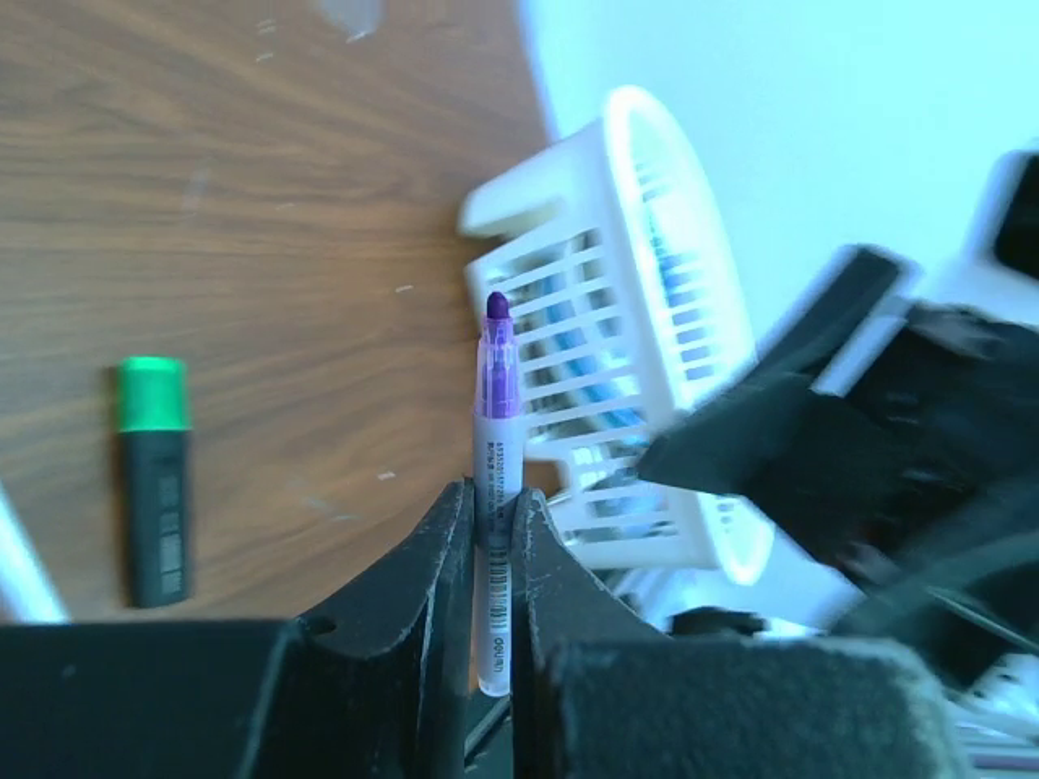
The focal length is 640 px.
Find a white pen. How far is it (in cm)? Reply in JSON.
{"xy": [499, 430], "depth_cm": 13.4}
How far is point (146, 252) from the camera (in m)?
0.296
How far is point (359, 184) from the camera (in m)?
0.441
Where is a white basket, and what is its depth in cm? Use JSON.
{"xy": [614, 271], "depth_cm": 44.4}
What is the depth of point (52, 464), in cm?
24.5
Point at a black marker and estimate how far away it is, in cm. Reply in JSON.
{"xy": [153, 388], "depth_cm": 26.9}
